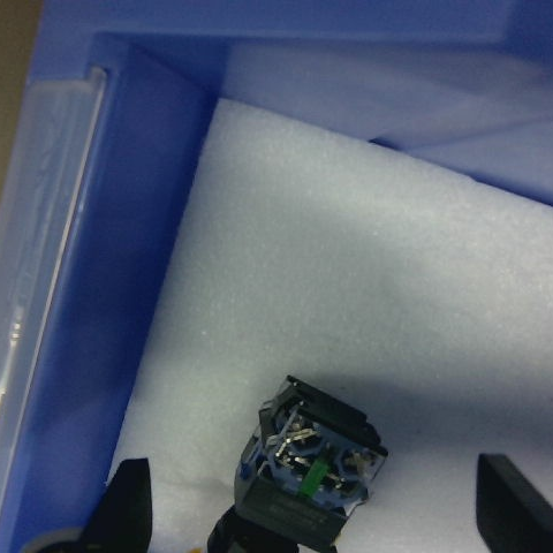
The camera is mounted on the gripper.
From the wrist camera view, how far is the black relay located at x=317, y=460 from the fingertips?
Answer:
roughly 4 millimetres
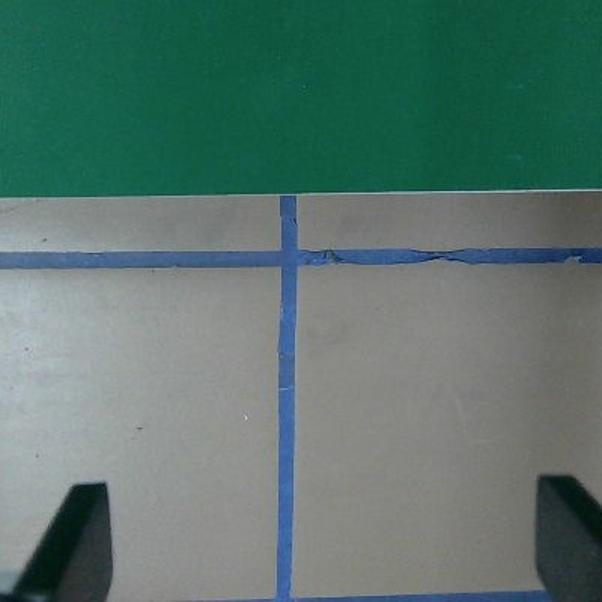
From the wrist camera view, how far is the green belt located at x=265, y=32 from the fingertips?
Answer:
roughly 234 millimetres
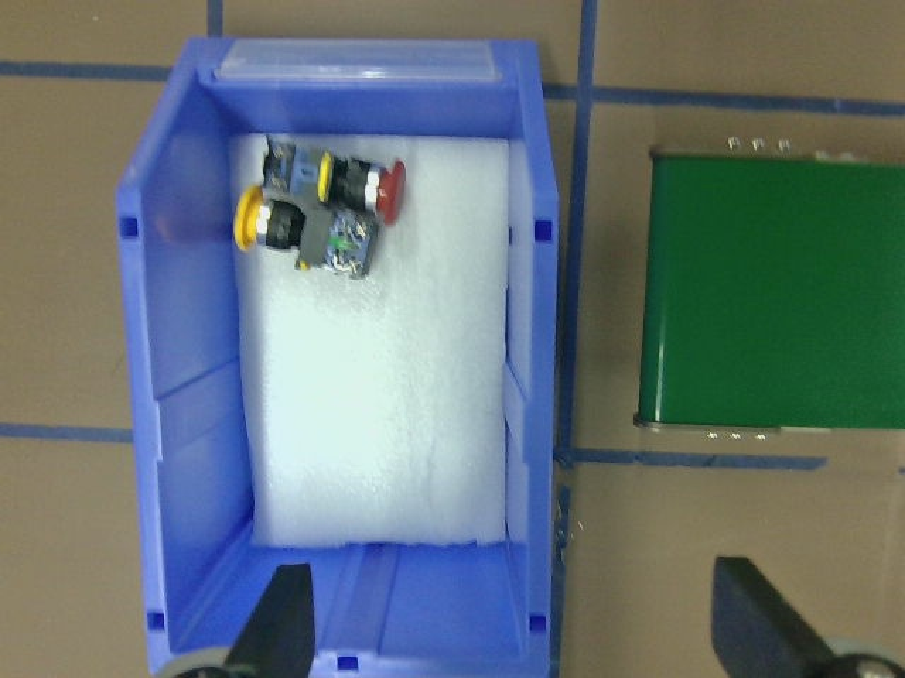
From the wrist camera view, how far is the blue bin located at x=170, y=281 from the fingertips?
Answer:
roughly 244 millimetres
